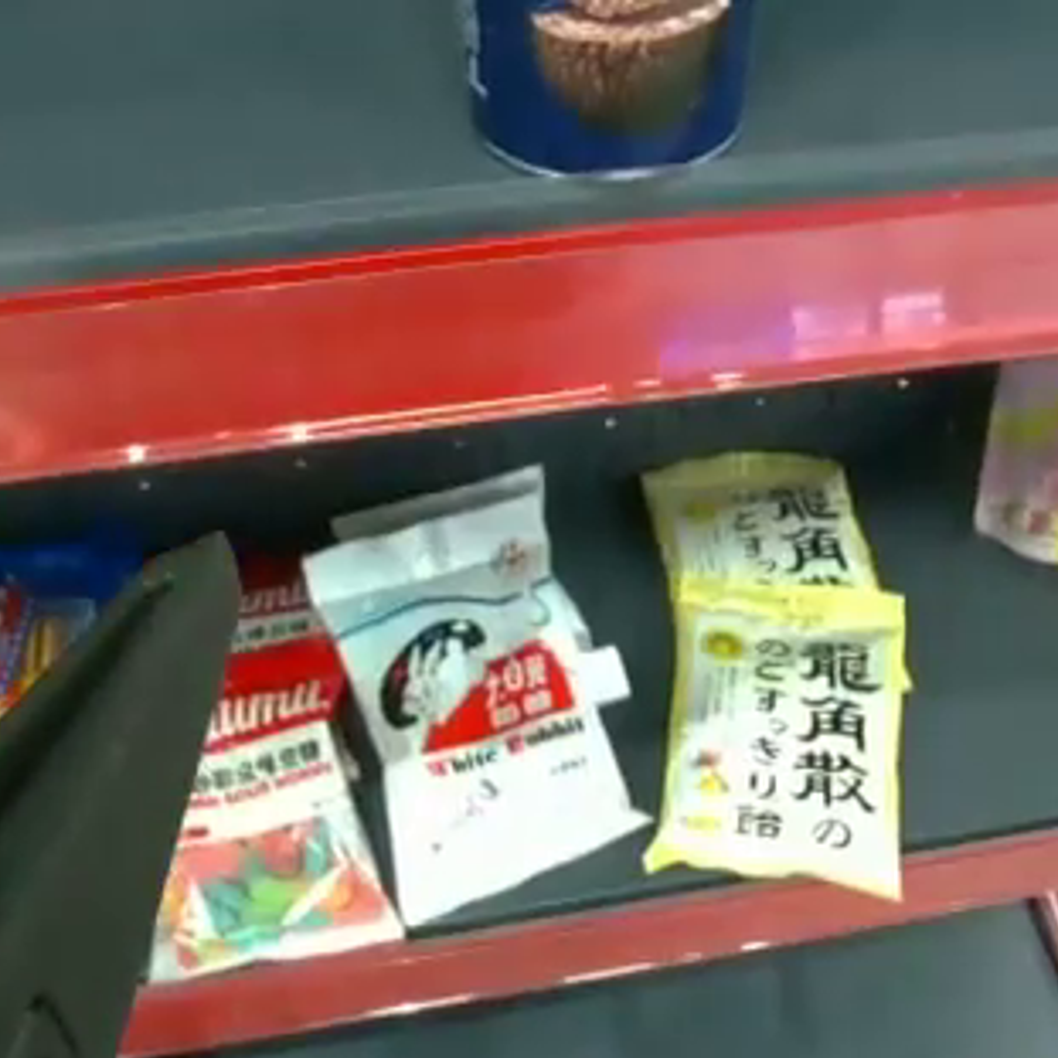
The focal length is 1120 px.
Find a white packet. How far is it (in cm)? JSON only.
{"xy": [505, 794], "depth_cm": 59.9}
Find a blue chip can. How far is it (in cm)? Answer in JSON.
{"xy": [603, 73], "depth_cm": 22.8}
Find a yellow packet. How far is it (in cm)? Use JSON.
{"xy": [787, 709], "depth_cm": 63.0}
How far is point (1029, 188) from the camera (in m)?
0.255
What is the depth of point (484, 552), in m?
0.654
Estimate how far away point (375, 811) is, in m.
0.606
